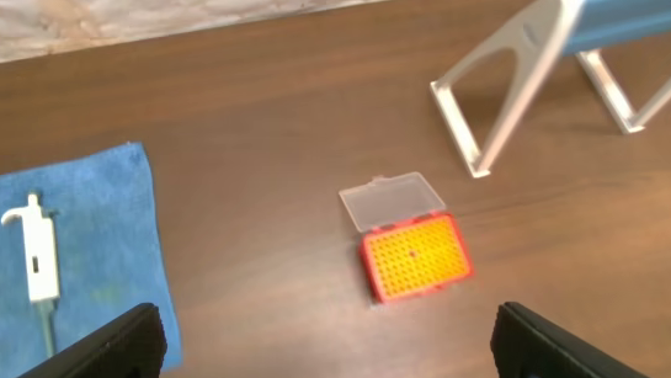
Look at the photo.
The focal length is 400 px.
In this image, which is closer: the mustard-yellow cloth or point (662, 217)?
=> There isn't a mustard-yellow cloth in this view.
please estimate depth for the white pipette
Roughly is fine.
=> 47 cm
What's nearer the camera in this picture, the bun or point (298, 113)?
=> I don't see a bun.
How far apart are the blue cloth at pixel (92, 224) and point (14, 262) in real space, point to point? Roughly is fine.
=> 10 cm
